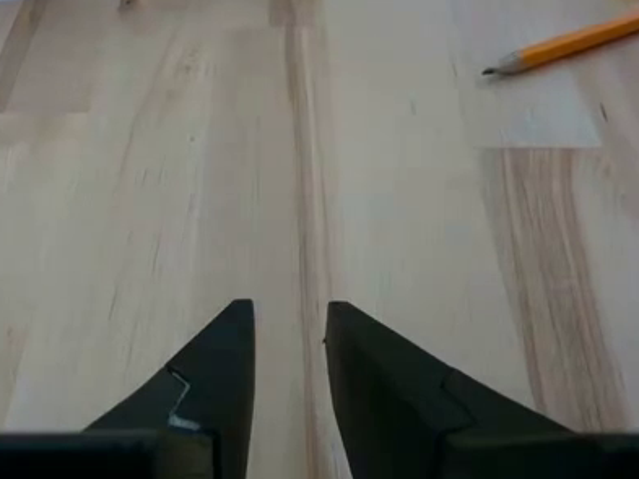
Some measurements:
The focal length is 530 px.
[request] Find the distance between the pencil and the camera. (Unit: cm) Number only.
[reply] 20.0
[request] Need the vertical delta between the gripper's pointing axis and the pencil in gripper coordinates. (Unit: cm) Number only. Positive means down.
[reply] -5.9
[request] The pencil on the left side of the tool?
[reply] No.
